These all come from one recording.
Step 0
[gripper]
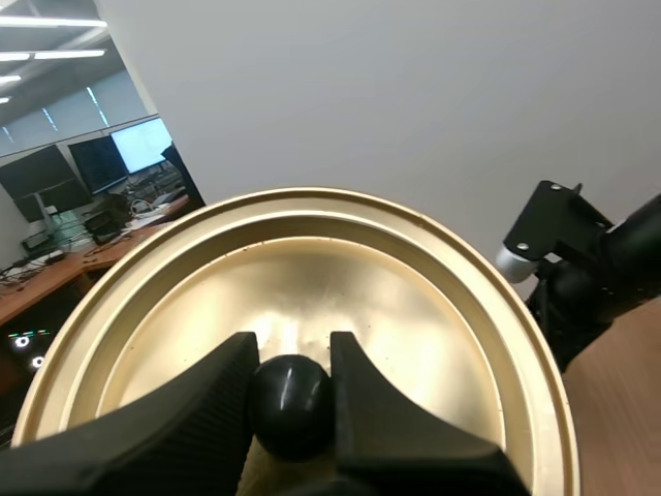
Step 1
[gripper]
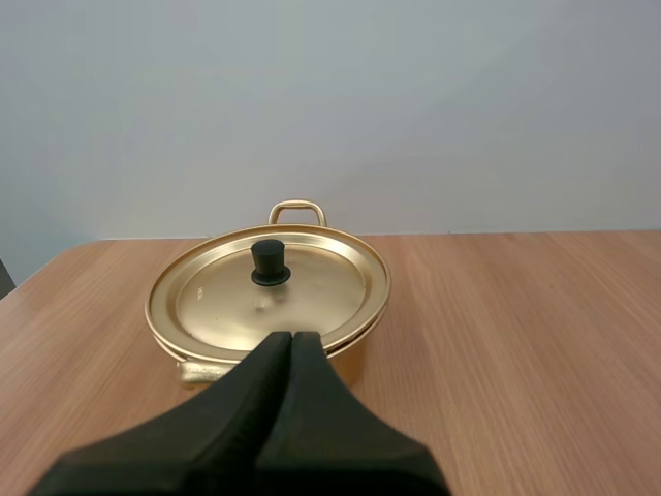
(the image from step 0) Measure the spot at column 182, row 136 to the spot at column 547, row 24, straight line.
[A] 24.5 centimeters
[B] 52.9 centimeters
B

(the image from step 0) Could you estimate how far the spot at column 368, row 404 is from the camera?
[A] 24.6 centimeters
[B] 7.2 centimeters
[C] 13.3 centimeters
B

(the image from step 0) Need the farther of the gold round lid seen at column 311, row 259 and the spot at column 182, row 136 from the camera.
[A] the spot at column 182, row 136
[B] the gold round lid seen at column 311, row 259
A

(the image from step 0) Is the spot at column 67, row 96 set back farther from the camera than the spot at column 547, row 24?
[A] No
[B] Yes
B

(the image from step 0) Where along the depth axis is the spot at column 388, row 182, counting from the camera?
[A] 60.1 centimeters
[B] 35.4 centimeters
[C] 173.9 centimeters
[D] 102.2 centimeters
A

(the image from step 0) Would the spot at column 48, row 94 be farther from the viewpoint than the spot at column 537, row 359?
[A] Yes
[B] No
A

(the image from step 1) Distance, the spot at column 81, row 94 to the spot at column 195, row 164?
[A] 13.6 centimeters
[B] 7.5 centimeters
A

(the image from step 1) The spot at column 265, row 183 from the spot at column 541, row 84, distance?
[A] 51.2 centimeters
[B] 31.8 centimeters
B

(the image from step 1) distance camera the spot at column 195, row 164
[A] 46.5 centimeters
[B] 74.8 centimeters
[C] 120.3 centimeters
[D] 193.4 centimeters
A

